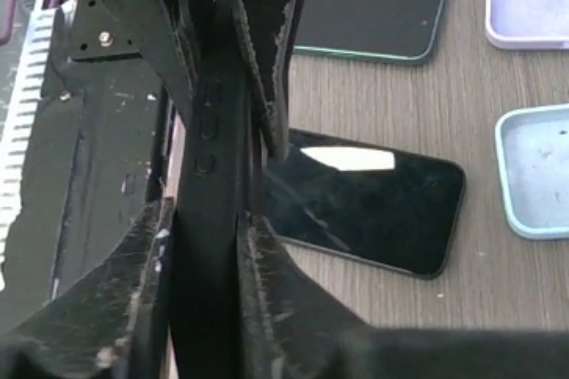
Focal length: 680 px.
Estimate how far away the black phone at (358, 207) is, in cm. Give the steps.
Real size ≈ 6.9 cm
Endpoints: (346, 256), (374, 146)
Size in pixels = √((374 − 346)² + (256 − 146)²) = 114 px
Distance from the camera = focal length × real size ÷ size in pixels = 680 × 6.9 ÷ 114 = 41.2 cm
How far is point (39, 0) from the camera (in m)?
0.564
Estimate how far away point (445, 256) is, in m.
0.373
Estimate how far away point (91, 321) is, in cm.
8.3
